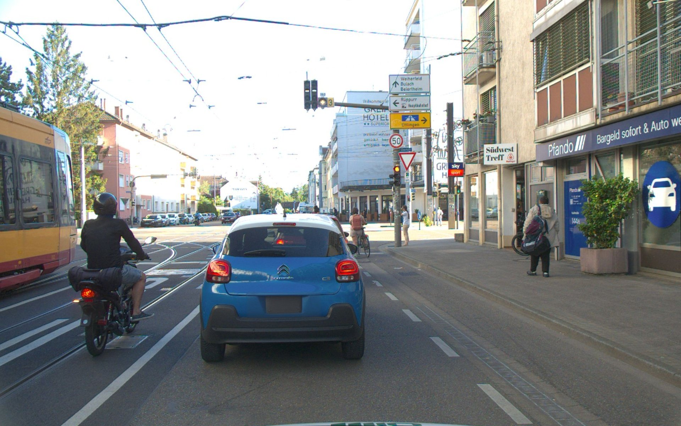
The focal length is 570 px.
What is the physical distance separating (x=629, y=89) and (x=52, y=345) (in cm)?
1112

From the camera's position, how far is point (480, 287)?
10724 millimetres

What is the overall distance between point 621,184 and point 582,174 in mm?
2630

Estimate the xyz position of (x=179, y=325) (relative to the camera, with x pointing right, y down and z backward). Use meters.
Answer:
(-2.25, 1.50, -7.75)

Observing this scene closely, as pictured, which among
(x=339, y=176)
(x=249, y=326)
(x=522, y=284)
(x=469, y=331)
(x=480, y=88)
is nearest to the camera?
(x=249, y=326)

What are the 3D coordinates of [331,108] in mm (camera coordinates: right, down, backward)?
(-615, -3910, -23286)

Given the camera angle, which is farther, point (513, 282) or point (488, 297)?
point (513, 282)

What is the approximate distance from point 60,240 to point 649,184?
12145mm

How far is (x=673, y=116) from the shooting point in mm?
9564

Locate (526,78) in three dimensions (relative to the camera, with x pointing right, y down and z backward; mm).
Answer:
(5326, -3699, -16948)

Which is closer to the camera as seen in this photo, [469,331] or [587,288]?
[469,331]

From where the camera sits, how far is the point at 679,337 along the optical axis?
625 cm

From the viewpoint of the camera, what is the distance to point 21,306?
957 cm

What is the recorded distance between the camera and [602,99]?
11.6 m

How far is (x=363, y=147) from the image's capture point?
74.2 metres

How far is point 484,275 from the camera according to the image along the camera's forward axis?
1225cm

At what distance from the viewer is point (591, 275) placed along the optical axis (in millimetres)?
11305

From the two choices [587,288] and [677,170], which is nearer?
[587,288]

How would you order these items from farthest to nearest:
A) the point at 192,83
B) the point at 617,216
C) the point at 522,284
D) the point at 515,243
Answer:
the point at 192,83 → the point at 515,243 → the point at 617,216 → the point at 522,284

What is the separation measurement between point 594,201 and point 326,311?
804cm

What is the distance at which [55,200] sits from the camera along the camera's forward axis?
12.4m

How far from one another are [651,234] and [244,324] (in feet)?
31.5

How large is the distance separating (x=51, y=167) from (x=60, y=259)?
6.12ft
